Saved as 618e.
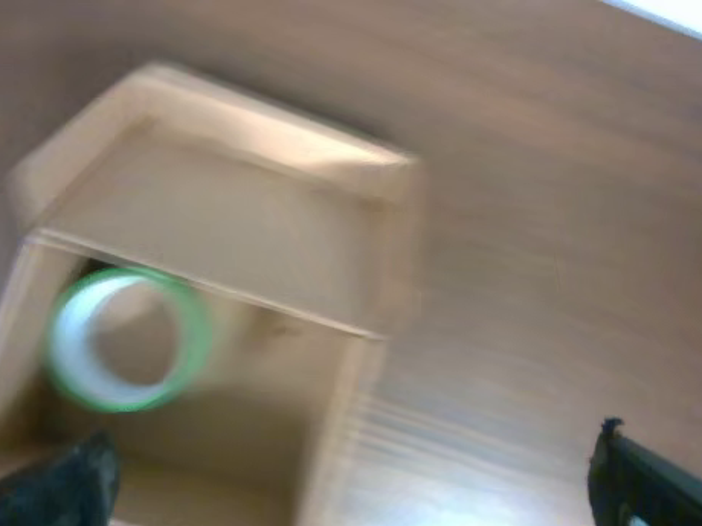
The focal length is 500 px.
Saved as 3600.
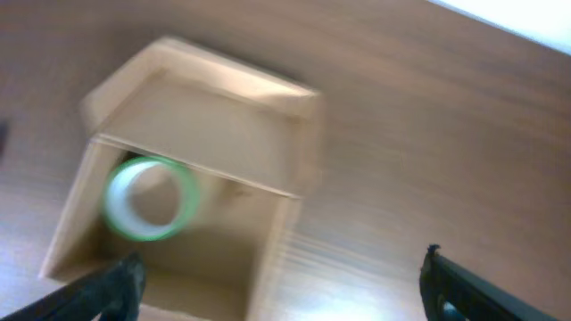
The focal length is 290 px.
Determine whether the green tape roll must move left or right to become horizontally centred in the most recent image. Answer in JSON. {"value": "right"}
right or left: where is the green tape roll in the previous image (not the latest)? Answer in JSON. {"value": "left"}
